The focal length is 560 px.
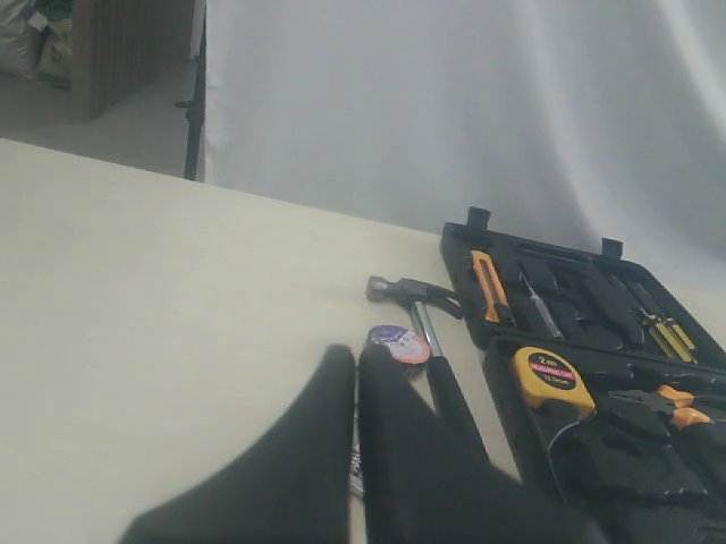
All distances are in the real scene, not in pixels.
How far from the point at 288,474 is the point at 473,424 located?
327mm

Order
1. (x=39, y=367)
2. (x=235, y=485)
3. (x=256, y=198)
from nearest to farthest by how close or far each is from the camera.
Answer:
1. (x=235, y=485)
2. (x=39, y=367)
3. (x=256, y=198)

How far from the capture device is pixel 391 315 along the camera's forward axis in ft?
1.551

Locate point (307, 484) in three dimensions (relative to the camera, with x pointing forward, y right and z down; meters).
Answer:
(0.064, -0.006, 0.027)

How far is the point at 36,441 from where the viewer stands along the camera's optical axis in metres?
0.291

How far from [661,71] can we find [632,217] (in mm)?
171

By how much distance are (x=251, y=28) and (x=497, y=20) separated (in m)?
0.276

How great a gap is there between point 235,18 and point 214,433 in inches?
19.13

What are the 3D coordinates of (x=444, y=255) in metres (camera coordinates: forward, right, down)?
(0.594, 0.089, 0.009)

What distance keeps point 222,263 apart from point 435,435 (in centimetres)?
42.0

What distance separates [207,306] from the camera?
0.421 m

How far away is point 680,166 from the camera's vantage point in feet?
2.203

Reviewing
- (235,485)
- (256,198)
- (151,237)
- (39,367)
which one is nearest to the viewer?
(235,485)

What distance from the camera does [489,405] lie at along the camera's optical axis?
0.401m

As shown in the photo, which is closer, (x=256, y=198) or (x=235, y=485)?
(x=235, y=485)

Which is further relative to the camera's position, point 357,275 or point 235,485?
point 357,275

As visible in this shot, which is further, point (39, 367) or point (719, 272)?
point (719, 272)

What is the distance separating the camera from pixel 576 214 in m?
0.684

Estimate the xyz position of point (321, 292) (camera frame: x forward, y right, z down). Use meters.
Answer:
(0.478, -0.034, 0.040)

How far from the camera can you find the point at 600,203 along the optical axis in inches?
26.88

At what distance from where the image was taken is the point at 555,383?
1.275 feet

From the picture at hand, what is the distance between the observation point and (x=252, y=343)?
1.303ft

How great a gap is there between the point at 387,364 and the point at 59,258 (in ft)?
1.311
